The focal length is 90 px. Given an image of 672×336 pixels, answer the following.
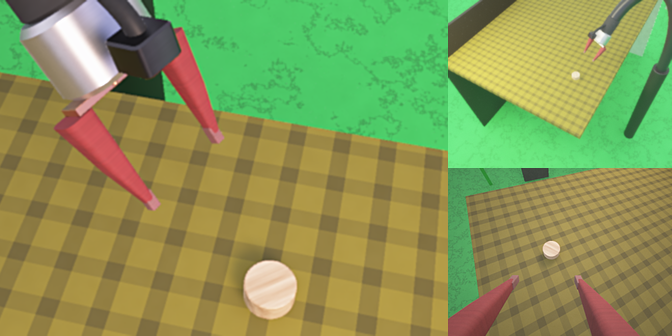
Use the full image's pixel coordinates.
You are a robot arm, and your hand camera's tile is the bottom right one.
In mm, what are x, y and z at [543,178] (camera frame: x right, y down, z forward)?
(-316, -1422, 1762)

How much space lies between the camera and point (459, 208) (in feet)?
4.455

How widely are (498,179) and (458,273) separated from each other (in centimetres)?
170.0

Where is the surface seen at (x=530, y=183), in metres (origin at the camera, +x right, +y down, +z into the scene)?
(-0.115, -0.264, 0.354)

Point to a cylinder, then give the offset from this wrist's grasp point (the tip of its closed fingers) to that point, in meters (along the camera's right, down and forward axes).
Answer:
(551, 249), offset (-0.005, -0.038, 0.113)

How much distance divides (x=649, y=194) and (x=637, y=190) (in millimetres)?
47

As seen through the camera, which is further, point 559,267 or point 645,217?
point 645,217

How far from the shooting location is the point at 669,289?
0.231m

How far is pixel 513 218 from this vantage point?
0.285 metres

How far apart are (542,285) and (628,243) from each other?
0.902ft

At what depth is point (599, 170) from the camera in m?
0.423

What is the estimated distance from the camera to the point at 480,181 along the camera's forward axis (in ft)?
5.291

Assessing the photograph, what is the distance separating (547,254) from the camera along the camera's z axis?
0.728 feet

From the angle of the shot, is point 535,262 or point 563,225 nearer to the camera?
point 535,262

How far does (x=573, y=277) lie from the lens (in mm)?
227

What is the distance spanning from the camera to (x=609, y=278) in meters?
0.232

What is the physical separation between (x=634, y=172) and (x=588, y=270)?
54.7 cm
